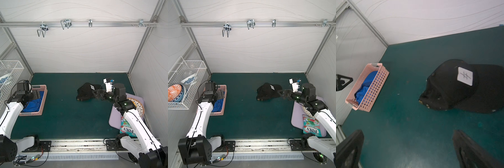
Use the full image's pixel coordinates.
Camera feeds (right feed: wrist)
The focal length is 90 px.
With respect to the fingers, the black baseball cap at column 465, row 87 is located on the right.
Looking down the gripper's axis, the fingertips are behind the black baseball cap at column 465, row 87 by 19.1 centimetres.
